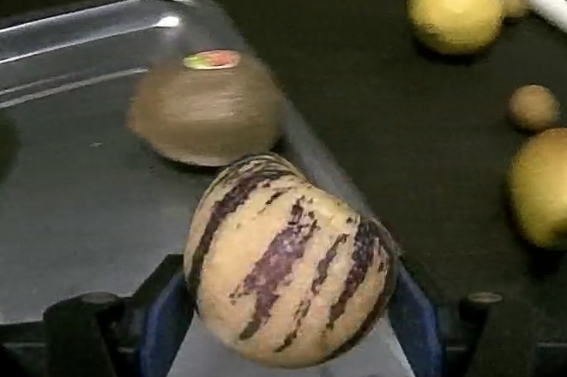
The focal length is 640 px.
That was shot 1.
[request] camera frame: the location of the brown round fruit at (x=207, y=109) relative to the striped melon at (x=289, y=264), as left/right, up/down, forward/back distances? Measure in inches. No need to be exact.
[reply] 1 inch left / 1 inch up / 6 inches forward.
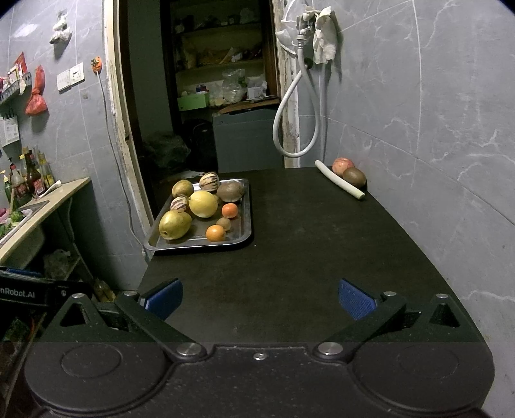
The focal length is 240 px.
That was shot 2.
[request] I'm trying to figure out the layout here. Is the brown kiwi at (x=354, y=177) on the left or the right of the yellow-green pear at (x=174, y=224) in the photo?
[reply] Right.
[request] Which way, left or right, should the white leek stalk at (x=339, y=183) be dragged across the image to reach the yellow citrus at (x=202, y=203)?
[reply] Left.
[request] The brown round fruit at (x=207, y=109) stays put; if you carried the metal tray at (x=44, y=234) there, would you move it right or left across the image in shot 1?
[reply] Right.
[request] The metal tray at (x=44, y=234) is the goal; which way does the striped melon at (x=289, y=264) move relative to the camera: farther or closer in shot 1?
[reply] Farther.
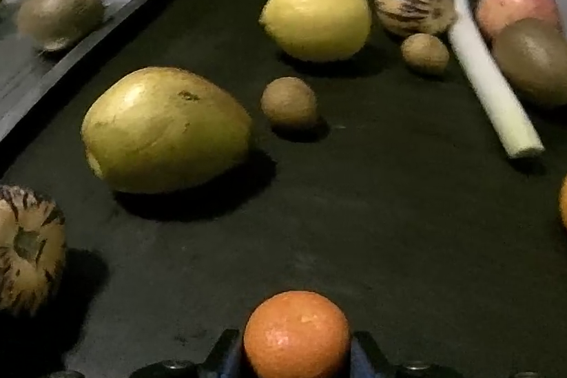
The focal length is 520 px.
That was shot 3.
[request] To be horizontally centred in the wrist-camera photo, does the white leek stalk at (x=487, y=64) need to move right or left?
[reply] Left.
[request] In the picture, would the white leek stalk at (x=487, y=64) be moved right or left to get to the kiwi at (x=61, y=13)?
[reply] Left.
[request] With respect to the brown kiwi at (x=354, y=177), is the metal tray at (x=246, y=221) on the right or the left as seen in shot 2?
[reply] Left.
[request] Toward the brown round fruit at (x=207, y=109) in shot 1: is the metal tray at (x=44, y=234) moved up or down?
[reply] Up.
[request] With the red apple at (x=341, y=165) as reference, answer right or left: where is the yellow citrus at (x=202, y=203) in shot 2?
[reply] Left.
